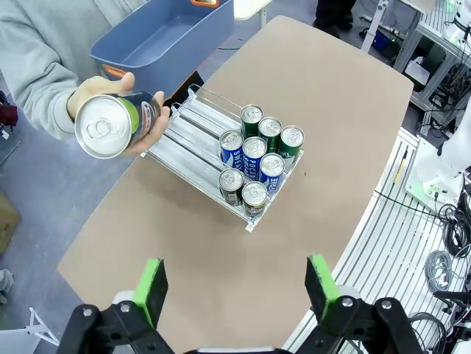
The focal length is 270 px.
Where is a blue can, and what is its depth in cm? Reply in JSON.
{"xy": [231, 140], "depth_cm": 55.8}
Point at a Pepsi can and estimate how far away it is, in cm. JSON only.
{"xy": [272, 164], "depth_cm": 53.2}
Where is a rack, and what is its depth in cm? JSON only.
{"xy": [187, 149], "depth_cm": 70.8}
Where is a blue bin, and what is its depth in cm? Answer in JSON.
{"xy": [160, 43], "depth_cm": 55.9}
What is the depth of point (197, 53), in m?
0.504
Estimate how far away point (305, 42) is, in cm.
85.2
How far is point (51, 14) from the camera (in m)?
0.392
